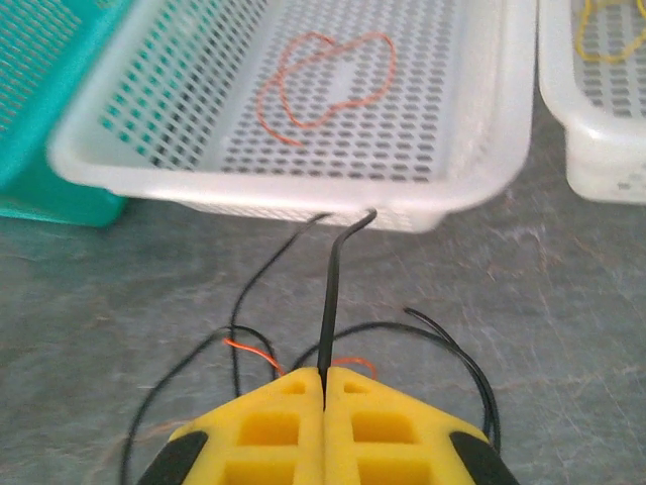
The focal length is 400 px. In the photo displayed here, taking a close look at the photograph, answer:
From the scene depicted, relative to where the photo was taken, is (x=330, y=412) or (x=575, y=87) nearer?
(x=330, y=412)

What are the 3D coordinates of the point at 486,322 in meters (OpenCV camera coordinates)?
(0.094, 0.049, 0.233)

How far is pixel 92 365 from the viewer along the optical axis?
11.24 inches

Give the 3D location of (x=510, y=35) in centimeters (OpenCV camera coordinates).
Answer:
(8.9, -9.8, 18.9)

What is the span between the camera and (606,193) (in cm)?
22.8

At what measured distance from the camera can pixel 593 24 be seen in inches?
11.84

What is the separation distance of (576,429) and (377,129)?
22.9 centimetres

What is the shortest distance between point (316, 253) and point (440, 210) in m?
0.14

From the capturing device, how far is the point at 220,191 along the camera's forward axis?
18.6cm

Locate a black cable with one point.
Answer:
(329, 293)

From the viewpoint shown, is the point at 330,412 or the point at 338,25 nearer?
the point at 330,412

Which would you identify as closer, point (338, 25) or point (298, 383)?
point (298, 383)

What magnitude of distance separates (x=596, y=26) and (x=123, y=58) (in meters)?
0.35

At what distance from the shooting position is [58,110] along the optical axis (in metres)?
0.24

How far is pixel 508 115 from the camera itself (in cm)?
16.8

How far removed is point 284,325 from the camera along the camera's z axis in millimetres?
263

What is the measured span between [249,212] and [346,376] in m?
0.21

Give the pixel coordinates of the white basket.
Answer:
(303,192)

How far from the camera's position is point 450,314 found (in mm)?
240
